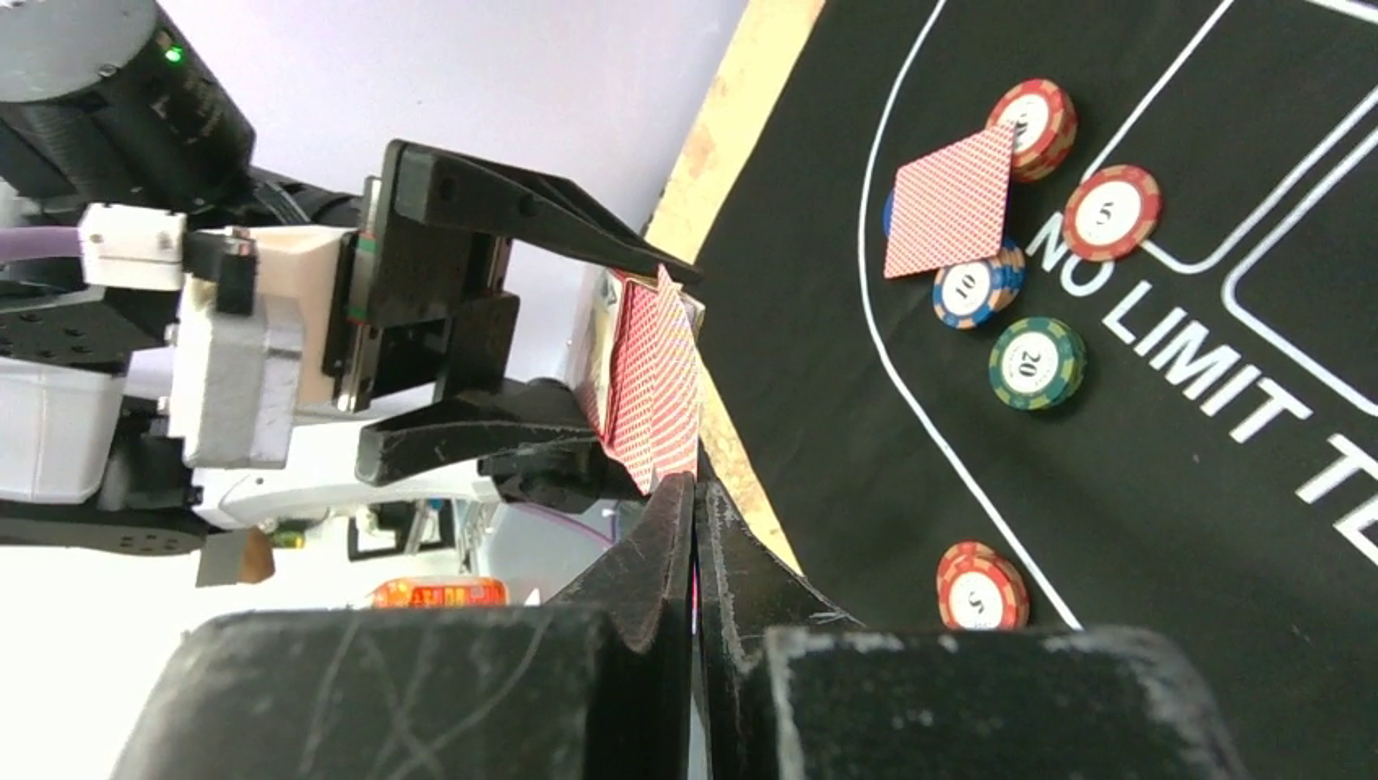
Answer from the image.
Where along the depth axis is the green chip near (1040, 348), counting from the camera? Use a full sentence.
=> The camera sees the green chip near (1040, 348) at a depth of 11.7 inches.
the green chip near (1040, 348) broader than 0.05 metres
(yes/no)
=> No
